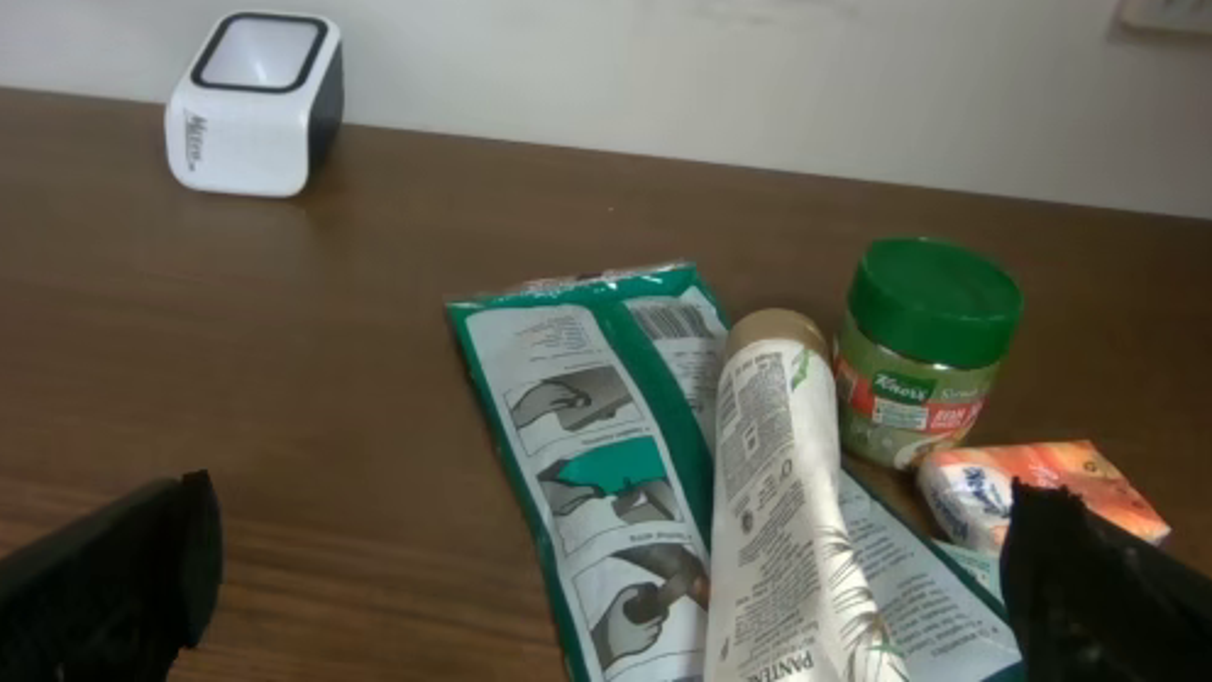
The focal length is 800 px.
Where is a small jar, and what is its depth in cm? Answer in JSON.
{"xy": [932, 316], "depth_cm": 30.5}
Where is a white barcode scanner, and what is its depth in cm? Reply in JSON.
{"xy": [252, 111], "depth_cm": 49.0}
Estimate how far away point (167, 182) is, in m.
0.523
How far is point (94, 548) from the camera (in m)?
0.075
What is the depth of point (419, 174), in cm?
56.3
